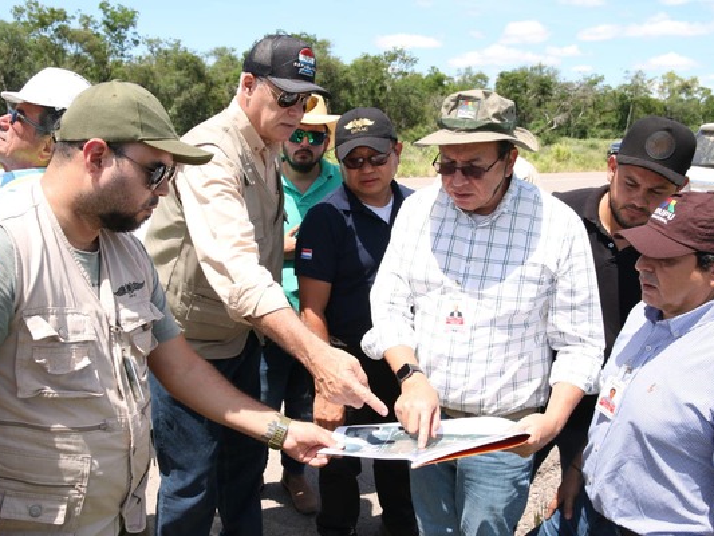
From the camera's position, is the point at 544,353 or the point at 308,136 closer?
the point at 544,353

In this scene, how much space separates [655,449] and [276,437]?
120 centimetres

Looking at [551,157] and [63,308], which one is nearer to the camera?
[63,308]

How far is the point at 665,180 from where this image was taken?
9.22ft

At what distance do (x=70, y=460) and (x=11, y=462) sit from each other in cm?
14

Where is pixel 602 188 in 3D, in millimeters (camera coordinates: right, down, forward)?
(1109, -361, 3112)

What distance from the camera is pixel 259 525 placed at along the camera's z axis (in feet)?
10.5

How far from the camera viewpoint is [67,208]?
183 centimetres

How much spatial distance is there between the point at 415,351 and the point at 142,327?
96 cm

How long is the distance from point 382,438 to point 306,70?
4.99ft

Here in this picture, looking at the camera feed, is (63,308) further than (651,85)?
No

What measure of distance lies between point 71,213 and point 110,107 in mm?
305

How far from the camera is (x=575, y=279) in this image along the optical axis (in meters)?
2.32

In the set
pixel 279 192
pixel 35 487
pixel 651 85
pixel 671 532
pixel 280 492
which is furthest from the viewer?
pixel 651 85

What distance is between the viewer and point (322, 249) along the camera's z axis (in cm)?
308

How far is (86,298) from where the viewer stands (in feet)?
5.98

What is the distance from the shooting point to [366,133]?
10.8 ft

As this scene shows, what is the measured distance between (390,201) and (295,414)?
61.3 inches

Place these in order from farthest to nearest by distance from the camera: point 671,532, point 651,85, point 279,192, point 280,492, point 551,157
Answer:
point 651,85, point 551,157, point 280,492, point 279,192, point 671,532

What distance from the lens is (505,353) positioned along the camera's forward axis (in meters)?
2.31

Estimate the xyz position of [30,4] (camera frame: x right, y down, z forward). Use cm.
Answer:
(-1803, -1452, 3719)

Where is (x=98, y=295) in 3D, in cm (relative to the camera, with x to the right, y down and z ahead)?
(-72, 8, 188)

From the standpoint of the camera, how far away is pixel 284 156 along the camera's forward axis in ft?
13.7
